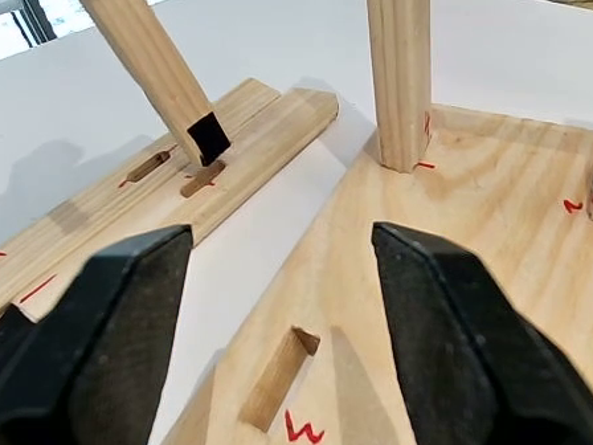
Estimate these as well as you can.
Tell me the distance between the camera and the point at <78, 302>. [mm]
Around 63 millimeters
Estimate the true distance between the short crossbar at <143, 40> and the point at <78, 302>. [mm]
Around 152 millimeters
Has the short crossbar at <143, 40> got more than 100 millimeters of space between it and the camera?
Yes
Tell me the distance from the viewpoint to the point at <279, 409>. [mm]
Around 138 millimeters
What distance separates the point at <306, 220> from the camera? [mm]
Around 227 millimeters
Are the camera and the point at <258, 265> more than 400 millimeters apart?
No
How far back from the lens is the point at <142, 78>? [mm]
Around 183 millimeters
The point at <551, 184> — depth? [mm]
Around 192 millimeters
